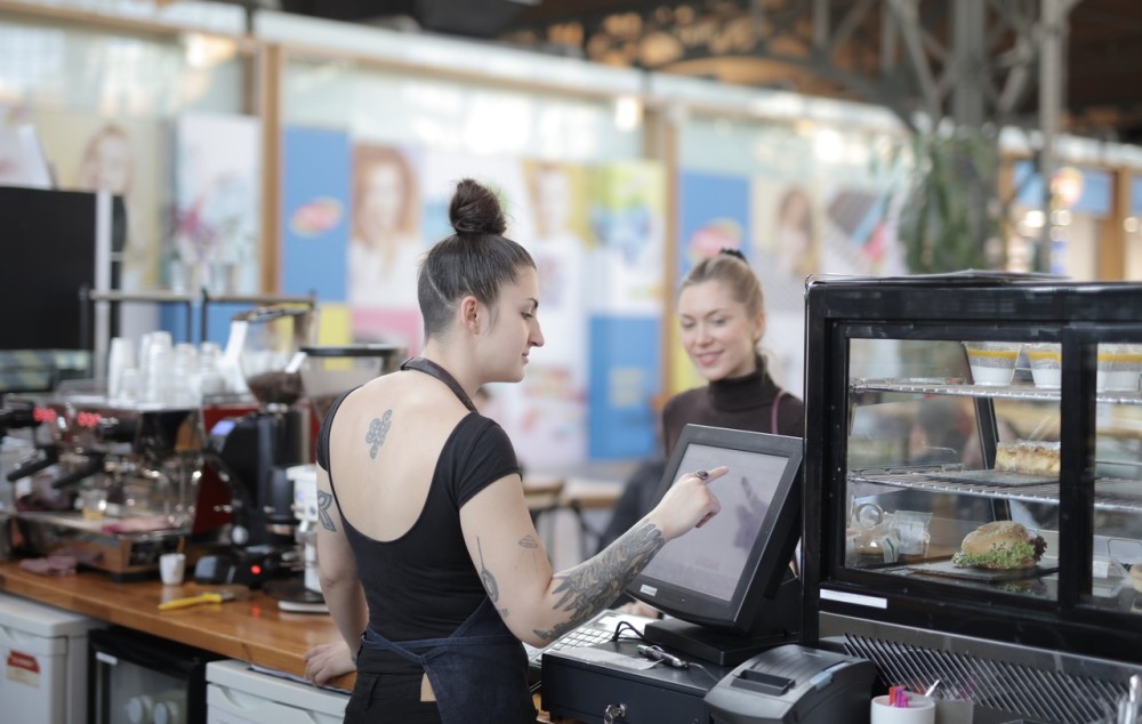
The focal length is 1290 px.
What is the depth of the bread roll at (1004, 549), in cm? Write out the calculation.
Endpoints: (955, 551), (1044, 551)
Actual size ≈ 15.6 cm
Size in the image = 1044 - 955 = 89 px
Depth = focal length × actual size / size in the image = 1290 × 15.6 / 89 = 226.1 cm
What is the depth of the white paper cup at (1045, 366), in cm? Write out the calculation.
Endpoints: (1042, 343), (1042, 388)
Actual size ≈ 7.5 cm
Size in the image = 388 - 343 = 45 px
Depth = focal length × actual size / size in the image = 1290 × 7.5 / 45 = 215.0 cm
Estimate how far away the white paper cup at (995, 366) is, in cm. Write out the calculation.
Endpoints: (964, 346), (1021, 346)
Actual size ≈ 9.9 cm
Size in the image = 1021 - 964 = 57 px
Depth = focal length × actual size / size in the image = 1290 × 9.9 / 57 = 224.1 cm
